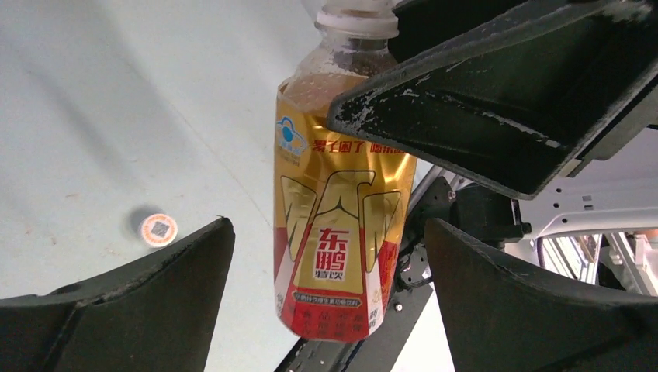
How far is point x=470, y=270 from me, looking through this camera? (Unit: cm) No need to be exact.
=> Looks like 10 cm.
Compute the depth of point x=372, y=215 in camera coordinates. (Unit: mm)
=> Close to 133 mm.
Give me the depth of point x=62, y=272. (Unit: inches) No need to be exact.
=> Its depth is about 10 in.
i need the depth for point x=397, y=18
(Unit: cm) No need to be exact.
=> Point x=397, y=18 sits about 13 cm away.
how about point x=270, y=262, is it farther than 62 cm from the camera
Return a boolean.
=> false
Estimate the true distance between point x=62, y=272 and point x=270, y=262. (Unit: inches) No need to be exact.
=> I'd say 7 in.
